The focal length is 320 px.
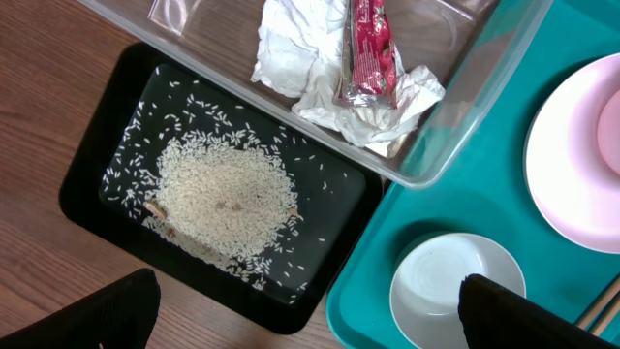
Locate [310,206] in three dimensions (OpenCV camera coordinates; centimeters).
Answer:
(0.0, 3.2, 32.8)

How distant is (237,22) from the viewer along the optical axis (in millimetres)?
310

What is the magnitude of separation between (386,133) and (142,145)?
0.246 m

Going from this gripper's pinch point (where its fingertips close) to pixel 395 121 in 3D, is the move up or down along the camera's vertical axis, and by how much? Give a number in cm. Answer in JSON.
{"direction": "up", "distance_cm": 8.1}

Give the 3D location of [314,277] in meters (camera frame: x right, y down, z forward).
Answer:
(0.004, 0.109, 0.336)

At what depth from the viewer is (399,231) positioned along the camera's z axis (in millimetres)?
326

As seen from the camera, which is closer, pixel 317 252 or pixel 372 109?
pixel 372 109

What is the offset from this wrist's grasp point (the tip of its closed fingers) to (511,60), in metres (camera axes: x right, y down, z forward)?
(0.137, -0.112, 0.117)

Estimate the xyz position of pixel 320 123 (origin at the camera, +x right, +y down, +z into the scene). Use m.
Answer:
(0.008, -0.044, 0.266)

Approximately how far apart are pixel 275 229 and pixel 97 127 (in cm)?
20.0

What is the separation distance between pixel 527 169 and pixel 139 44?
38.4cm

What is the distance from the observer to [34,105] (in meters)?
0.328

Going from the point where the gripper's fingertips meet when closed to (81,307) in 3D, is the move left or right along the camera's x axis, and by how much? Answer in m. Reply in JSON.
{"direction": "left", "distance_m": 0.048}

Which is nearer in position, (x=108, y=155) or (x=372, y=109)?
(x=372, y=109)

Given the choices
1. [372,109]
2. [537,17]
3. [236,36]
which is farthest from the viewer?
[236,36]

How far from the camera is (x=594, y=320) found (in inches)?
12.86

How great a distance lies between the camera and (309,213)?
1.078 ft

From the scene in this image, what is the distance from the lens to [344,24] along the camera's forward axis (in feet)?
0.921

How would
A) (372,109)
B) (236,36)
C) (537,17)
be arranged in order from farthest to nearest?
1. (236,36)
2. (372,109)
3. (537,17)

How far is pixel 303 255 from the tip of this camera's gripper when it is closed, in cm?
24.5

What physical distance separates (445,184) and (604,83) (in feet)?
0.563

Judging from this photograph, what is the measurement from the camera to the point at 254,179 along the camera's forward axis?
0.326 meters

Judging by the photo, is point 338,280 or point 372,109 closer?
point 372,109

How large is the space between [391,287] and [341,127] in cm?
15.5

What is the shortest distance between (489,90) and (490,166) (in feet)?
0.407

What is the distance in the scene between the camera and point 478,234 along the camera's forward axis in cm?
32.2

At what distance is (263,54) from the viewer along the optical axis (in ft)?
0.969
